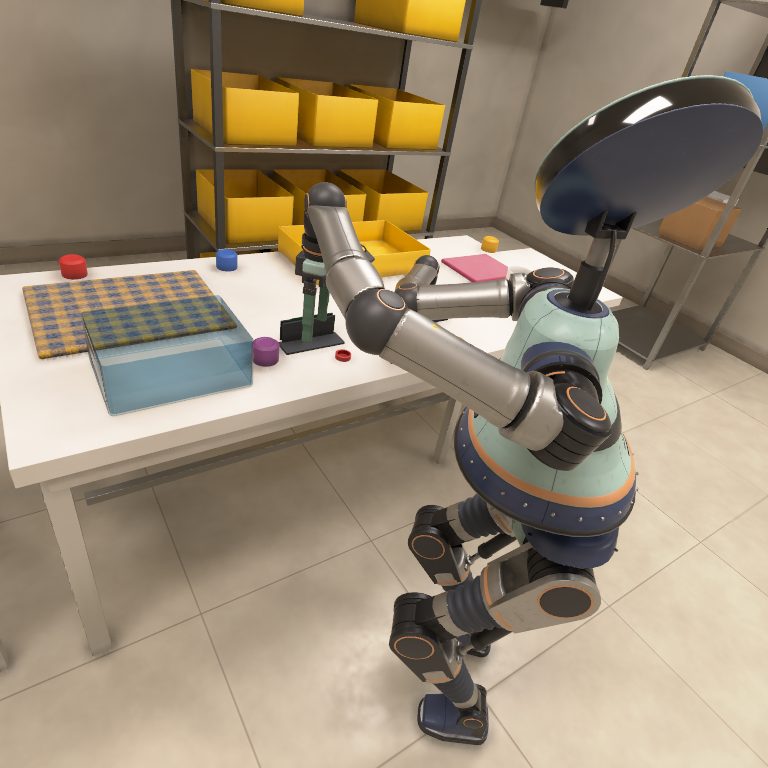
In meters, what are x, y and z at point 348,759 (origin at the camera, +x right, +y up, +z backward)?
(-0.089, -0.943, -1.333)

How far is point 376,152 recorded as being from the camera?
2.658 meters

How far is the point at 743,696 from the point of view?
162.7 cm

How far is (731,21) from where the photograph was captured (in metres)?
3.262

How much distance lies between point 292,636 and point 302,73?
8.719 feet

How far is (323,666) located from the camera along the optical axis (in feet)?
4.955

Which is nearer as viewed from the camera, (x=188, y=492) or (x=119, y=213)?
(x=188, y=492)

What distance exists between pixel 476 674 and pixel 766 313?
317.5cm

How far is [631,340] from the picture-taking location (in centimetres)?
339.4

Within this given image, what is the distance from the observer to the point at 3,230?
3066mm

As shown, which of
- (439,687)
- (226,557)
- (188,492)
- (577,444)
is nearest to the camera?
(577,444)

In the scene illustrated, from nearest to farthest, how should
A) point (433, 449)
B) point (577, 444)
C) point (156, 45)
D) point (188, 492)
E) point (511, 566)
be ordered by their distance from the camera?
point (577, 444)
point (511, 566)
point (188, 492)
point (433, 449)
point (156, 45)

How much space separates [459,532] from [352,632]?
527 millimetres

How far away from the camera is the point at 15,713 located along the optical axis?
1306 millimetres

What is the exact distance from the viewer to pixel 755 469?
2.588 m

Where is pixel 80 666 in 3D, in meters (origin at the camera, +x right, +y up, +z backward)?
(-0.809, -0.753, -1.415)

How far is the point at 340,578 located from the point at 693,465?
5.978 feet

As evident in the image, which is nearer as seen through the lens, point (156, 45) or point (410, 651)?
point (410, 651)

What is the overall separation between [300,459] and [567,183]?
168.1 centimetres

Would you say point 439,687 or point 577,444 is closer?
point 577,444

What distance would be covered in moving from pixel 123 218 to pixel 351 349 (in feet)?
8.620

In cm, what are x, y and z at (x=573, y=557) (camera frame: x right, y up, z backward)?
(35.1, -32.2, -98.4)

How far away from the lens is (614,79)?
393.4cm
